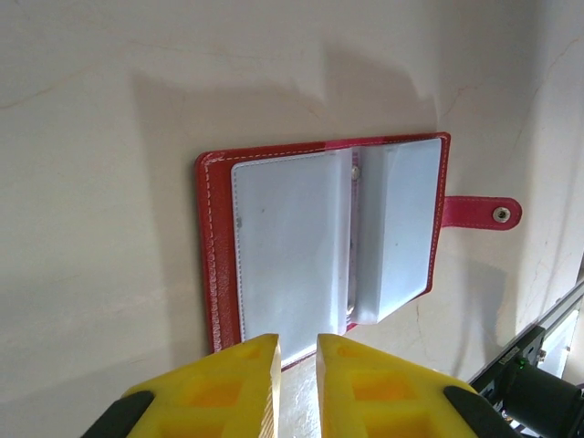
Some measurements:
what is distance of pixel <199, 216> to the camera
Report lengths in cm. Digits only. 12.4
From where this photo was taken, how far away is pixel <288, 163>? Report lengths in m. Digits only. 0.137
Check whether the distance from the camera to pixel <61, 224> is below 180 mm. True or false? true
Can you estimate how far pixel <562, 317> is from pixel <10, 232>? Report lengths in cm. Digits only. 65.1
